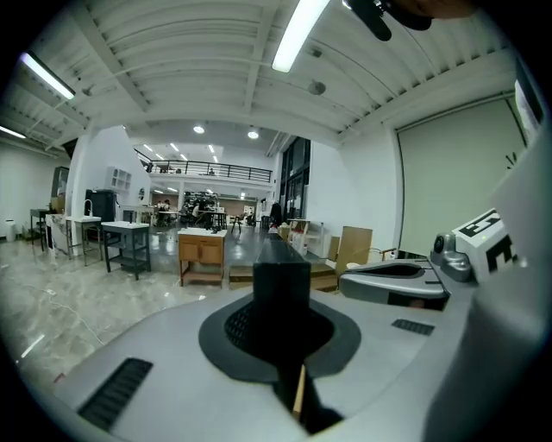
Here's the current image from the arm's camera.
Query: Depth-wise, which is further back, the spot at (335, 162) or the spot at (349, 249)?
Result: It's the spot at (335, 162).
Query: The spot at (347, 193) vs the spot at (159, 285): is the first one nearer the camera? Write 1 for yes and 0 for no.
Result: 0
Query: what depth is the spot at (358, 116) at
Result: The spot at (358, 116) sits about 1.68 meters away.
